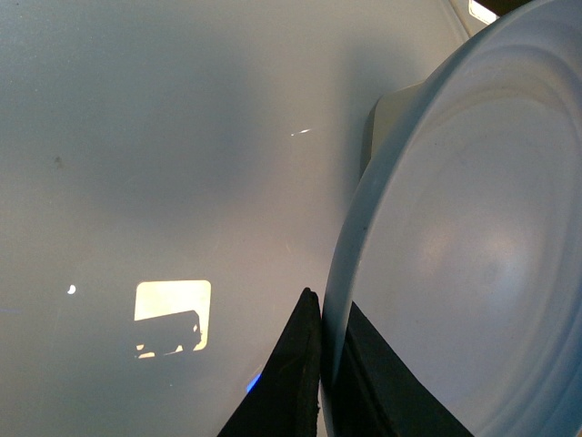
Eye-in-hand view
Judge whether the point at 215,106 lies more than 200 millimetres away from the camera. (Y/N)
Y
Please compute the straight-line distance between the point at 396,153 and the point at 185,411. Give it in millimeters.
363 millimetres
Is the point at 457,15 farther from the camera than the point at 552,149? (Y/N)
Y
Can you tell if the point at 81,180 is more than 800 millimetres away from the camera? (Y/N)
N
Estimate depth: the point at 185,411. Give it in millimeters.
356 millimetres
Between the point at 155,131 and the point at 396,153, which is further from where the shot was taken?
The point at 155,131
